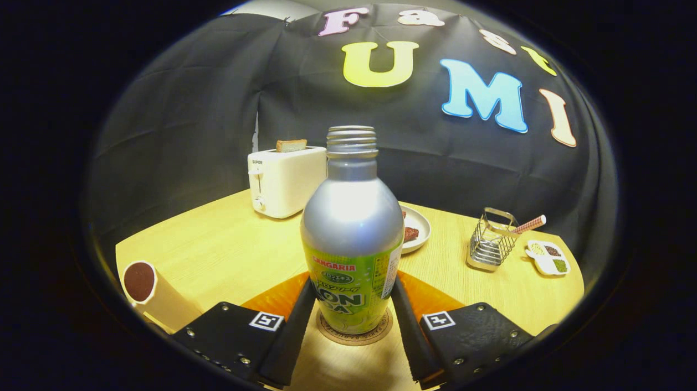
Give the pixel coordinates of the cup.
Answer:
(139, 281)

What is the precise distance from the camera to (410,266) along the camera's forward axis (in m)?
0.26

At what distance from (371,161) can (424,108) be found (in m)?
0.57

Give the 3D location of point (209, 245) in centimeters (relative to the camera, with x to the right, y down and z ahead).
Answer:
(-30.5, 11.9, 29.4)

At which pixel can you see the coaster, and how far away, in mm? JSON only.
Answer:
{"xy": [354, 334], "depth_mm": 126}

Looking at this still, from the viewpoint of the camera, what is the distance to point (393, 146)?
0.59 metres

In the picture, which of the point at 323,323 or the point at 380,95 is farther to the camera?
the point at 380,95

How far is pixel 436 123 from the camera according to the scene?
19.56 inches

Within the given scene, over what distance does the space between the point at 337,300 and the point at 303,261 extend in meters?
0.19

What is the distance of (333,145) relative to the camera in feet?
0.29

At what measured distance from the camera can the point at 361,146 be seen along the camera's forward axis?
0.09 m

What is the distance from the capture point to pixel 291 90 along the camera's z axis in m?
0.74

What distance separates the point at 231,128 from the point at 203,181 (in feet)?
1.15

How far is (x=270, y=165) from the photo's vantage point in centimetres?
35.9

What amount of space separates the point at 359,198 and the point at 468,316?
0.09 metres

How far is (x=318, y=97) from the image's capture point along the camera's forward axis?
0.68 m

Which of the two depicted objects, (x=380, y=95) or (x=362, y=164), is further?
(x=380, y=95)

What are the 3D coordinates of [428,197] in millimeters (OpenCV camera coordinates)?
(270, 4, 571)

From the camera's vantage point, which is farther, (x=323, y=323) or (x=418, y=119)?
(x=418, y=119)
